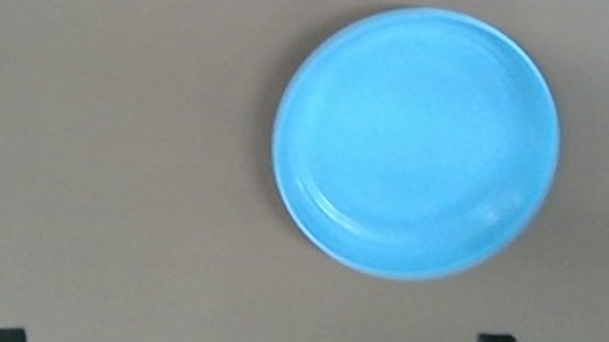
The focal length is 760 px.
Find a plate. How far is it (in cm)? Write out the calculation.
Location: (415, 128)
Edges: (274, 143), (558, 143)
Size in the image = 558 - 274 = 284 px
Physical size ≈ 20.0 cm
Distance from the camera = focal length · physical size / size in the image = 760 · 20.0 / 284 = 53.5 cm
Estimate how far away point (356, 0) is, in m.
0.524
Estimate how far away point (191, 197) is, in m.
0.559
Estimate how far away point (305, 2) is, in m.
0.524
